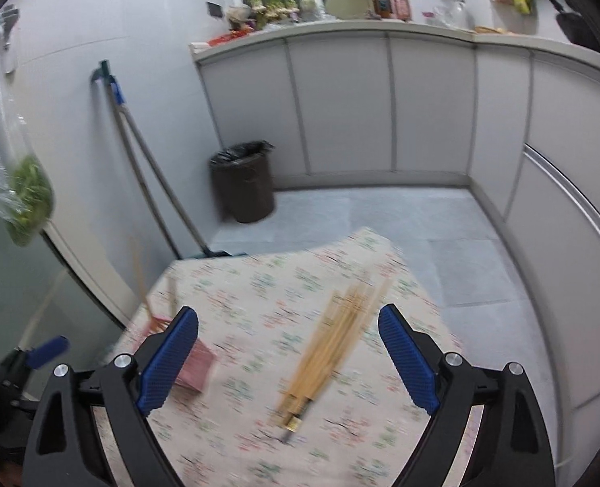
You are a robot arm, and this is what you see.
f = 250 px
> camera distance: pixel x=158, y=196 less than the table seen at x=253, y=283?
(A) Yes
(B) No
B
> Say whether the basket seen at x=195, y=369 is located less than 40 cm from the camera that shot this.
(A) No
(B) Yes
B
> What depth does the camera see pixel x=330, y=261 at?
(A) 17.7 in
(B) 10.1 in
A
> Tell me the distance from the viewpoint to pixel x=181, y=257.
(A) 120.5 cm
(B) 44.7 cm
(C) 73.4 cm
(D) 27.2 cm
C
